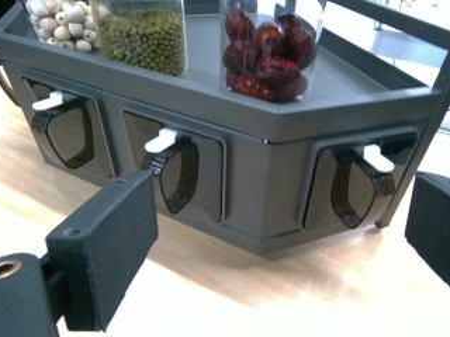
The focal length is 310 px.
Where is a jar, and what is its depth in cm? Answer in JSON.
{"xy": [272, 28], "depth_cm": 17.2}
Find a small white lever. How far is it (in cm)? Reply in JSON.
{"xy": [373, 157], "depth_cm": 20.0}
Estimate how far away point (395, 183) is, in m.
0.246
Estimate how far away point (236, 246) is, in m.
0.253
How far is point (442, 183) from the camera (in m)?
0.085
